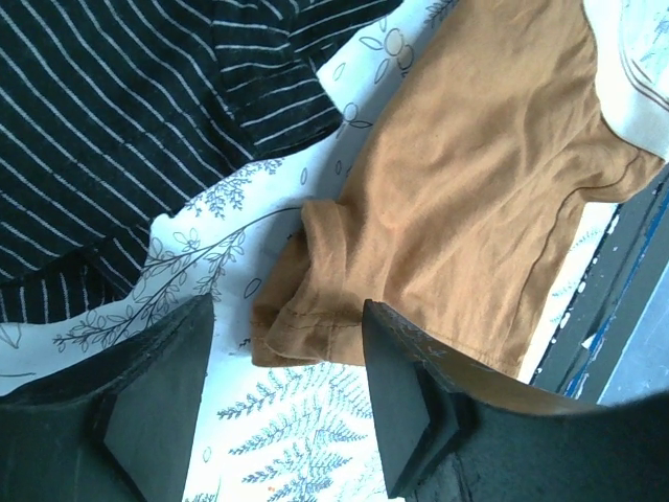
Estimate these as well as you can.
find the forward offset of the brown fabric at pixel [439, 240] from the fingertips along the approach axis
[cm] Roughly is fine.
It's 4 cm.
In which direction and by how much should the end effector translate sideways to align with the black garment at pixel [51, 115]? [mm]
Something like 49 mm left.
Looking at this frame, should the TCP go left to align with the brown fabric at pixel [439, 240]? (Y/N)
N
